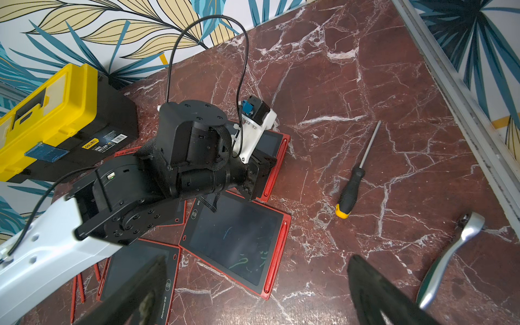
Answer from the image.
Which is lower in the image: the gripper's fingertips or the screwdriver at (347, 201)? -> the gripper's fingertips
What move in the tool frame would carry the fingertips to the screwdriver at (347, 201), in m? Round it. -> 0.15 m to the right, 0.11 m down and 0.18 m forward
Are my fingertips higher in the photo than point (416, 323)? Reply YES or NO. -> YES
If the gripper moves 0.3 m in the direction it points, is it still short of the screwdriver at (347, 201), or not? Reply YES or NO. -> NO
